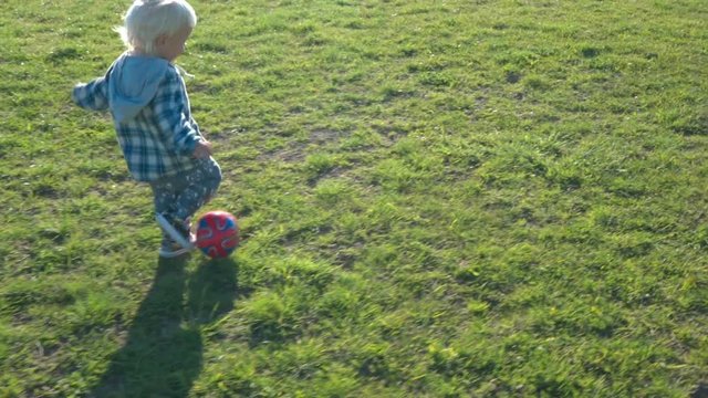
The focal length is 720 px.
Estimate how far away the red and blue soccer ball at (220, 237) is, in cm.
406.6
